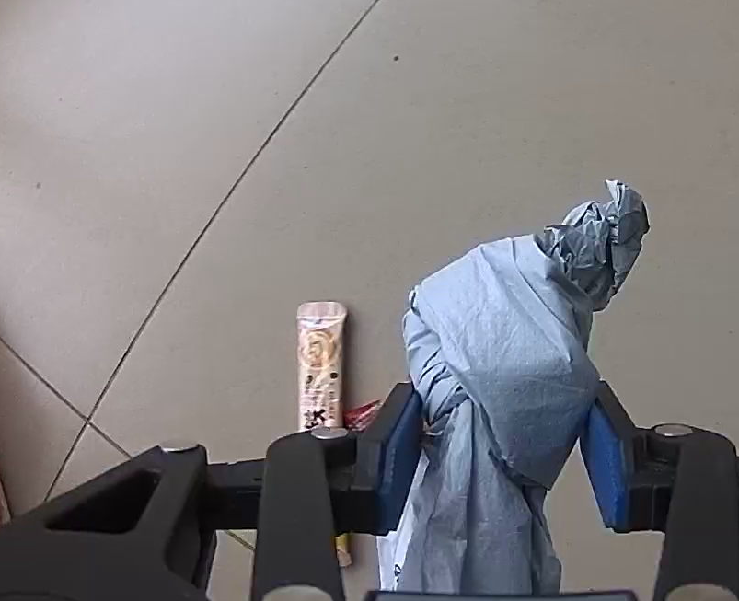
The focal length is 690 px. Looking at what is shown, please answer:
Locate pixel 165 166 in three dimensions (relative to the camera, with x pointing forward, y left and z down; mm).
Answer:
(430, 135, -83)

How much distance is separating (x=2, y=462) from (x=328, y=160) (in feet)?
0.976

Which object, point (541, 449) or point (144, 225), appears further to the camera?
point (144, 225)

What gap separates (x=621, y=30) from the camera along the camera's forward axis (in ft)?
1.381

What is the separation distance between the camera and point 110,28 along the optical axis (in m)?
0.453

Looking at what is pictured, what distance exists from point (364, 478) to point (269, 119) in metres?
0.361

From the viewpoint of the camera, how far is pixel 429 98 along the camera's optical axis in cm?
42.3

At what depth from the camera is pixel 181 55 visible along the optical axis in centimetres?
44.3

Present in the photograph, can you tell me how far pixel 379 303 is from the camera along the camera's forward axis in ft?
1.325

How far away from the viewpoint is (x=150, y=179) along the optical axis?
0.430 m

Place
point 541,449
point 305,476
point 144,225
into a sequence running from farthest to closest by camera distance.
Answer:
point 144,225
point 541,449
point 305,476

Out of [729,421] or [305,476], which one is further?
[729,421]

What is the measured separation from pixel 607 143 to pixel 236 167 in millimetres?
235

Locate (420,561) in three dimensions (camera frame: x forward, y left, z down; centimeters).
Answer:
(13.2, -0.8, 5.2)

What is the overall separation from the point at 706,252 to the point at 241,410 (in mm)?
298

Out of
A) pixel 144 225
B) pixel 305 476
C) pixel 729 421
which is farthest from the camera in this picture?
pixel 144 225

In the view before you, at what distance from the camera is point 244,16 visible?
0.445m

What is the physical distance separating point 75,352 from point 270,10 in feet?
0.854

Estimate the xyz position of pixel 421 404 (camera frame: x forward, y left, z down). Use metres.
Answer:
(0.137, -0.010, 0.021)

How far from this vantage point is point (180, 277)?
0.417m

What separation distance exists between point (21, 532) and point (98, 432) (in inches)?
14.16

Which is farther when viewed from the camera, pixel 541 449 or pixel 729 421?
pixel 729 421

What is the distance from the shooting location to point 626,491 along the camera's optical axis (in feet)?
0.325
